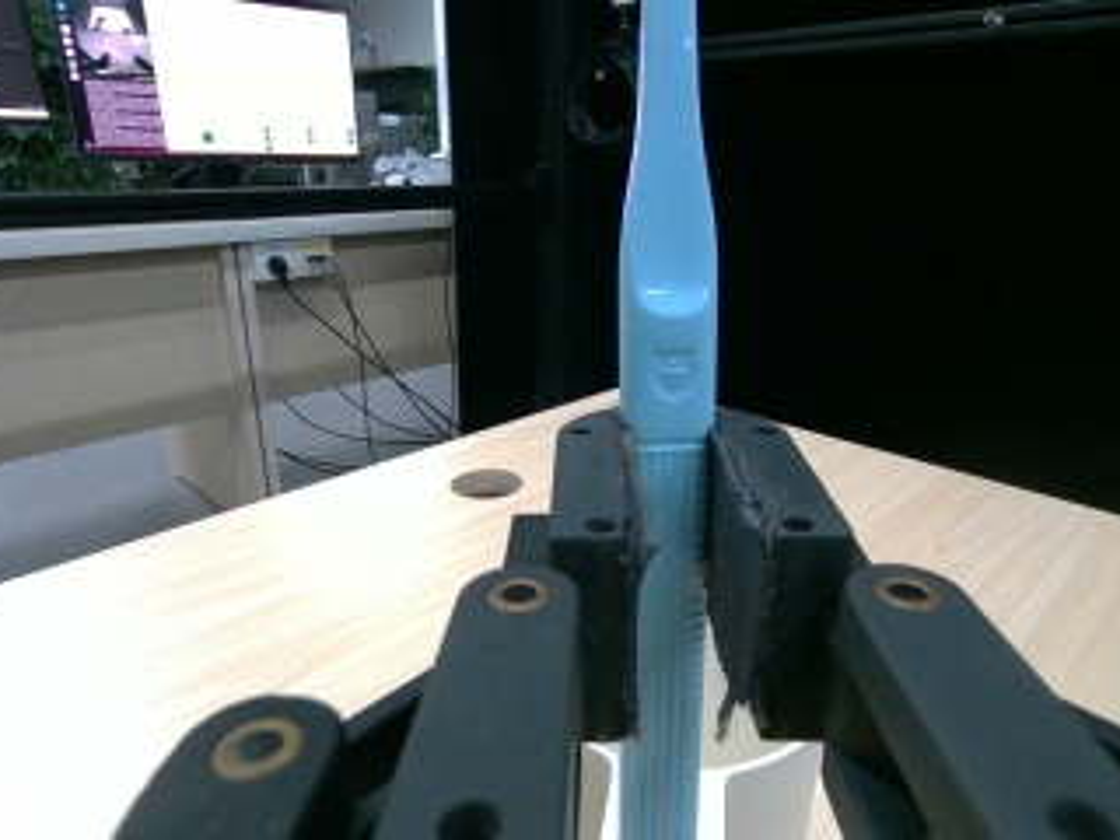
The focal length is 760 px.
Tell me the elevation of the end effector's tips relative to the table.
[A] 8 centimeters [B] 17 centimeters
B

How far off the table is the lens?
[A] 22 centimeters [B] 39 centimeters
A

